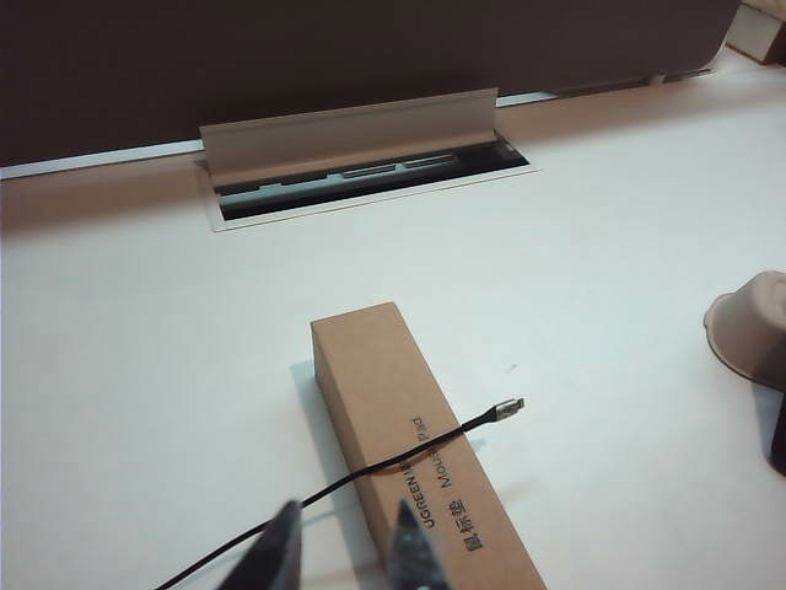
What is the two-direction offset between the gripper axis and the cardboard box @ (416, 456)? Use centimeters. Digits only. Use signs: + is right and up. [+1.5, -16.6]
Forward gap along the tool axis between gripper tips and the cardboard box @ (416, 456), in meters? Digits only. 0.180
